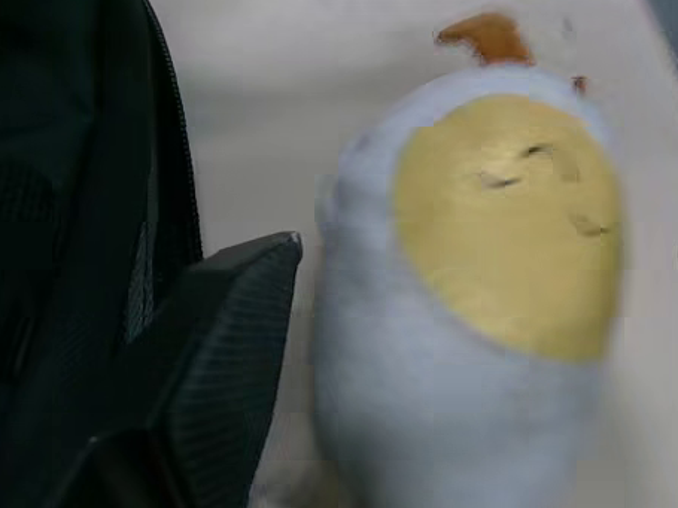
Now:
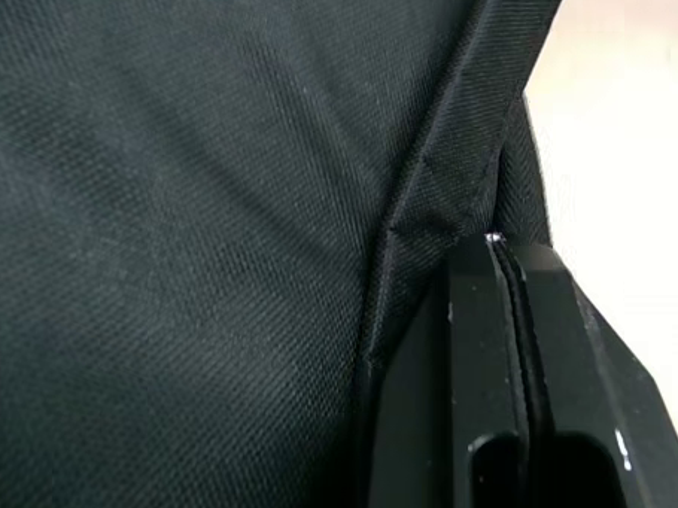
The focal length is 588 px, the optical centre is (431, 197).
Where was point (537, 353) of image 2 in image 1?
on the gripper
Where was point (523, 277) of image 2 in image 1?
on the gripper
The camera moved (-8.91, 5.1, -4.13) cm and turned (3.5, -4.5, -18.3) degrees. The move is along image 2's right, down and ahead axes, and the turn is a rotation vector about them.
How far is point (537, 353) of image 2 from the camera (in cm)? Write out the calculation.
In image 1: it moves with the camera, so can't triangulate
Depth by eye ≈ 6.4 cm
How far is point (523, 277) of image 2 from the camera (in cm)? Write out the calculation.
In image 1: it moves with the camera, so can't triangulate
Depth by eye ≈ 7.3 cm
